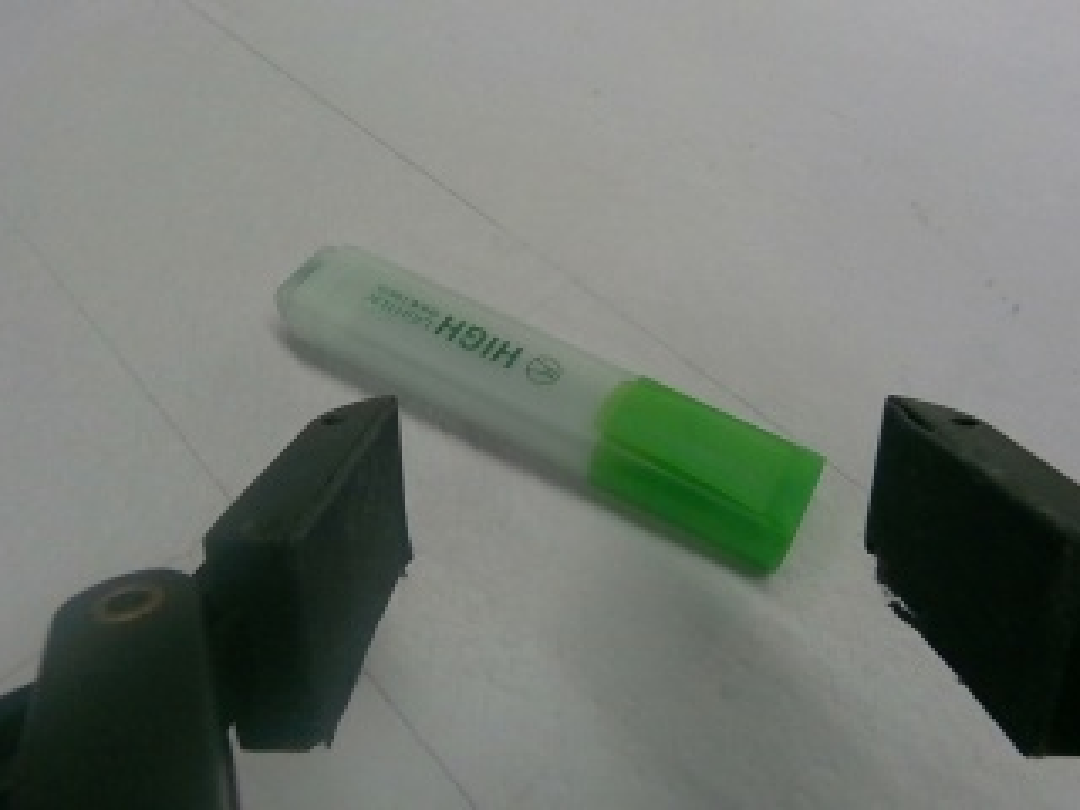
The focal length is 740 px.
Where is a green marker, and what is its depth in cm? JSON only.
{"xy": [680, 460], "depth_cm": 13.6}
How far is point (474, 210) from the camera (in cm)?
19.7
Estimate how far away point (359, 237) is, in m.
0.19
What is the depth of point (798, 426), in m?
0.16
